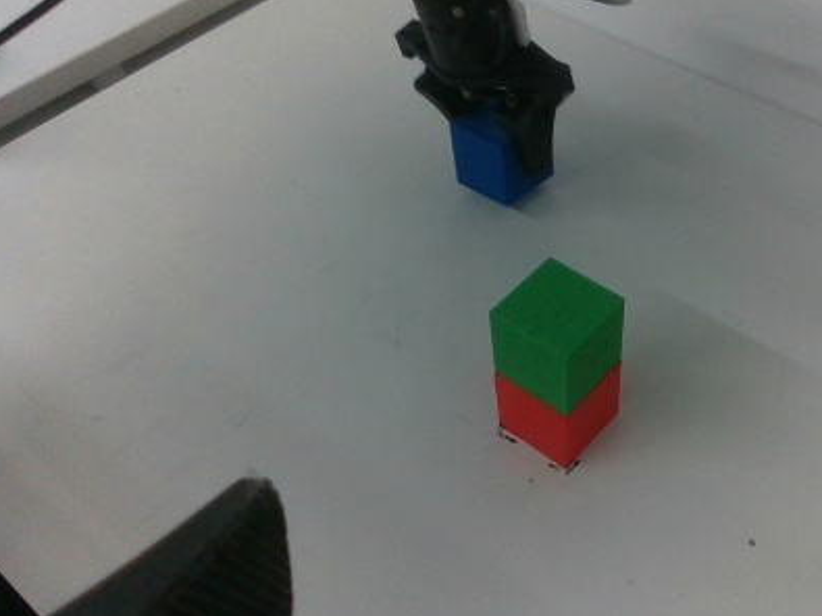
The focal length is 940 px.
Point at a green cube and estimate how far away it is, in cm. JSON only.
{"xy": [556, 321], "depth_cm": 46.3}
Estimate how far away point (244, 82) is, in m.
0.777
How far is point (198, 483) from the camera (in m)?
0.518
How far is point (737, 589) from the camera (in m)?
0.471
